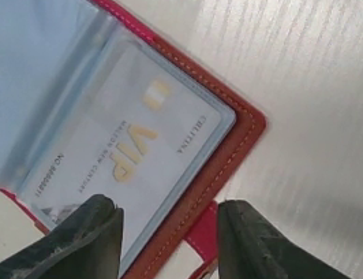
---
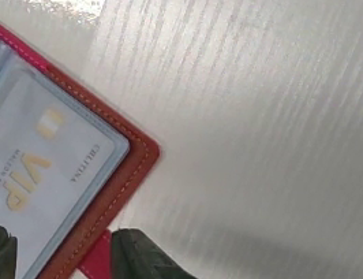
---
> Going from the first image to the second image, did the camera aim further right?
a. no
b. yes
b. yes
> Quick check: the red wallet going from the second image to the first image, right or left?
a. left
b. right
b. right
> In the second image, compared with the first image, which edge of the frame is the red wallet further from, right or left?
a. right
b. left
a. right
